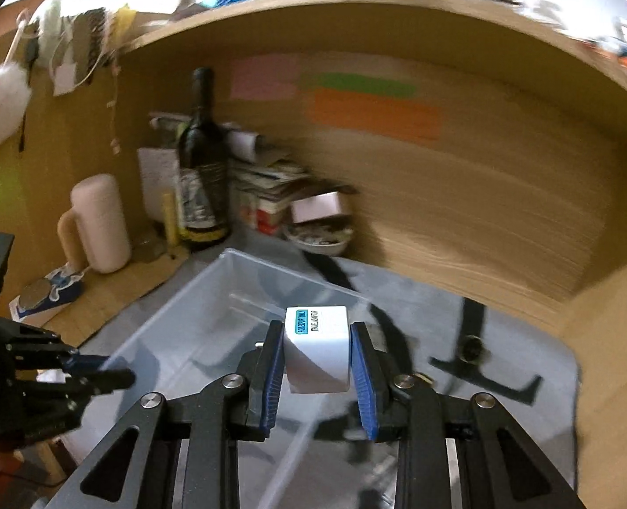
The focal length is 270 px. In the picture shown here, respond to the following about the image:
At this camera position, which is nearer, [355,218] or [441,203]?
[441,203]

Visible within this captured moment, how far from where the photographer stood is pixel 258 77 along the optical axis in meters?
0.41

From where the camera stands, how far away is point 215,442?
2.04 inches

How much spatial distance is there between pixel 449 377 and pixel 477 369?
46mm

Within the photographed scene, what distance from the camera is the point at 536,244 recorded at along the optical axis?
12.42 inches

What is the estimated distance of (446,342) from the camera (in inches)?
11.66

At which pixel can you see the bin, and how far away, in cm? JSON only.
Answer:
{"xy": [216, 324], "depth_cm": 29.0}

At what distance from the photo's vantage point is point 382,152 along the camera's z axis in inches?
15.19

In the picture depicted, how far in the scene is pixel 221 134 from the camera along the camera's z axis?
32.2 centimetres

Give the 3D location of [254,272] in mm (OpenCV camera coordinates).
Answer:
(-63, 20, 288)

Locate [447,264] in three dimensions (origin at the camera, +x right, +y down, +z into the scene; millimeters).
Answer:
(221, 15, 408)

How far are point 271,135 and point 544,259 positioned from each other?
0.51 m

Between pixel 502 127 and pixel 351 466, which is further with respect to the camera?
pixel 502 127

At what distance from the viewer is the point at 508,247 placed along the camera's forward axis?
1.129 feet

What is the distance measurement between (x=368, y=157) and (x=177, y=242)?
353 millimetres

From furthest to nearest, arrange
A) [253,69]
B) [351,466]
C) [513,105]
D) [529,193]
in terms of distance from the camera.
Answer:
[253,69] → [529,193] → [513,105] → [351,466]

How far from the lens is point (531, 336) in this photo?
0.28m

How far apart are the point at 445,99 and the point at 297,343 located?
374 mm

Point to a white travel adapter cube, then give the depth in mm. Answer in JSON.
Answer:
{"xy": [317, 347], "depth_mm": 107}
